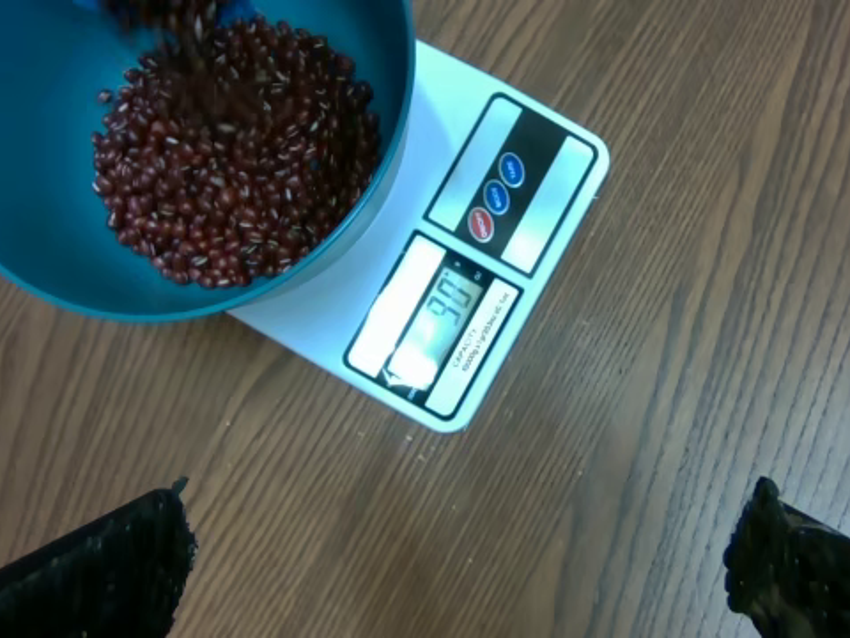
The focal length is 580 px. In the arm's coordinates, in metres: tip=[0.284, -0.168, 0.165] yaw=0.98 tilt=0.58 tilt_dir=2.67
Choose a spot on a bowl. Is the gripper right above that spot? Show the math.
Bowl: at (9, 248)
Going straight down, the gripper lands at: (498, 437)
Error right in the picture ≈ -0.158 m
Error up in the picture ≈ 0.066 m
Picture right, in the arm's axes = (cos(yaw), sin(yaw)) = (cos(0.98), sin(0.98)) = (0.557, 0.830)
Picture up, in the arm's axes = (-sin(yaw), cos(yaw)) = (-0.830, 0.557)
Move = error right × picture right + error up × picture up = -0.158 × (0.557, 0.830) + 0.066 × (-0.830, 0.557) = (-0.143, -0.094) m
Goal = tip + move = (0.284, -0.168) + (-0.143, -0.094) = (0.141, -0.262) m
Length of the move = √((-0.143)² + (-0.094)²) = 0.171 m
Lined up (within 0.02 m)? 0.171 ≥ 0.02, so no
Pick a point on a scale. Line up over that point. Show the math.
Scale: at (432, 383)
Going straight down, the gripper lands at: (498, 437)
Error right in the picture ≈ -0.028 m
Error up in the picture ≈ 0.024 m
Picture right, in the arm's axes = (cos(yaw), sin(yaw)) = (cos(0.98), sin(0.98)) = (0.557, 0.830)
Picture up, in the arm's axes = (-sin(yaw), cos(yaw)) = (-0.830, 0.557)
Move = error right × picture right + error up × picture up = -0.028 × (0.557, 0.830) + 0.024 × (-0.830, 0.557) = (-0.036, -0.010) m
Goal = tip + move = (0.284, -0.168) + (-0.036, -0.010) = (0.248, -0.178) m
Length of the move = √((-0.036)² + (-0.010)²) = 0.037 m
Lined up to begin with (within 0.02 m)? 0.037 ≥ 0.02, so no
